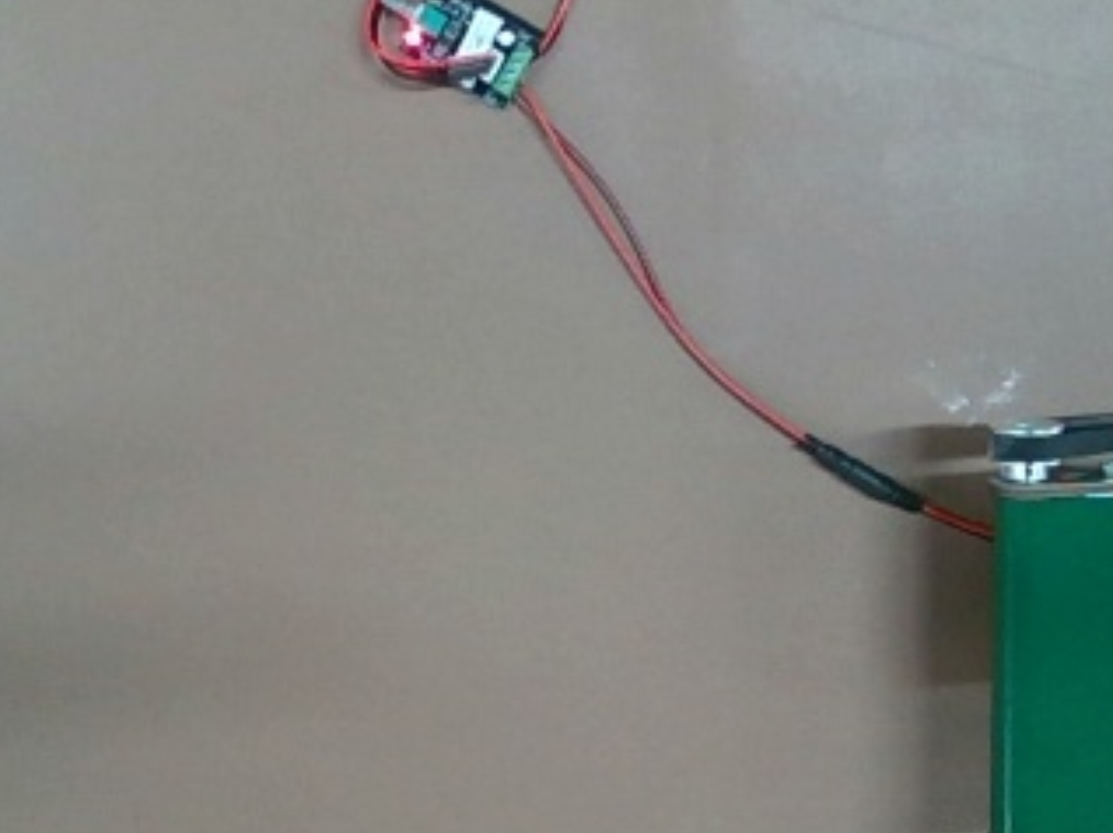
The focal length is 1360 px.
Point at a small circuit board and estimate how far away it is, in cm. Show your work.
Location: (463, 29)
Edges: (418, 11), (524, 72)
Apparent size = sqrt((524 - 418)^2 + (72 - 11)^2) = 122 px
True size ≈ 4.9 cm
Distance = focal length * true size / apparent size = 1360 * 4.9 / 122 = 54.6 cm
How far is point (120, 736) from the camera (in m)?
0.597
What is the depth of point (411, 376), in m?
0.575
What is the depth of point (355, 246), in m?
0.565
